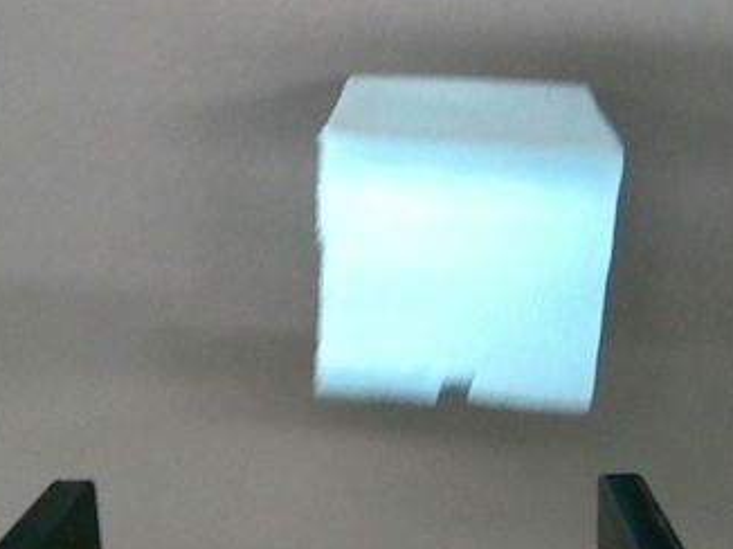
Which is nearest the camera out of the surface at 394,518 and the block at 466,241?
the block at 466,241
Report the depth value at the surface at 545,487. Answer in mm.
approx. 263 mm
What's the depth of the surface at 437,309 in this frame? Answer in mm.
approx. 172 mm
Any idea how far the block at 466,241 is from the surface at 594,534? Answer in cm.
approx. 14.3 cm
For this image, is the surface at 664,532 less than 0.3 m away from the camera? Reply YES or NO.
YES
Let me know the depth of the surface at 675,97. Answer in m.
approx. 0.214 m
